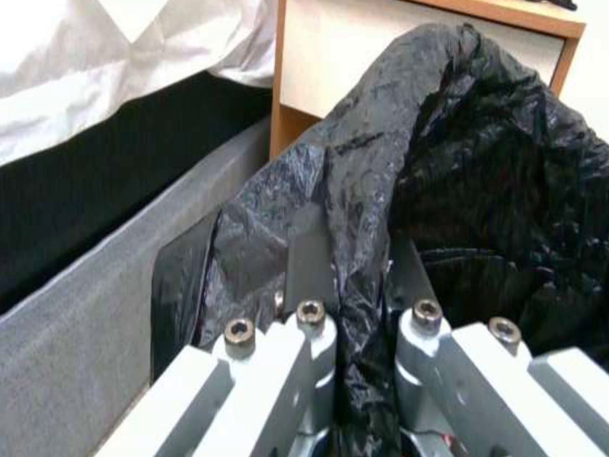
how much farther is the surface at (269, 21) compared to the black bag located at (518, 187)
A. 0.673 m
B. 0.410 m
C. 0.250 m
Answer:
B. 0.410 m
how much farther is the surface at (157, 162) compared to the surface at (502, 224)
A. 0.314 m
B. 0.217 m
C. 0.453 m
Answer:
A. 0.314 m
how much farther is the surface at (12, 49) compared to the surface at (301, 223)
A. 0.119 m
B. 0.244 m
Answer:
A. 0.119 m
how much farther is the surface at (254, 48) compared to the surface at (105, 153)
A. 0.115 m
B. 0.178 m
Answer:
B. 0.178 m
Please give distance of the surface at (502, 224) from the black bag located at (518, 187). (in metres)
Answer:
0.016 m.
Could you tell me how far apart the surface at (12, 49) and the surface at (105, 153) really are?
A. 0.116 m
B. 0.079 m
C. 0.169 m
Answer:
C. 0.169 m
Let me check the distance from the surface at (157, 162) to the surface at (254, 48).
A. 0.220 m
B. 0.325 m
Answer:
A. 0.220 m
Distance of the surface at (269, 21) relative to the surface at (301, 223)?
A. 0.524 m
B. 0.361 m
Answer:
A. 0.524 m
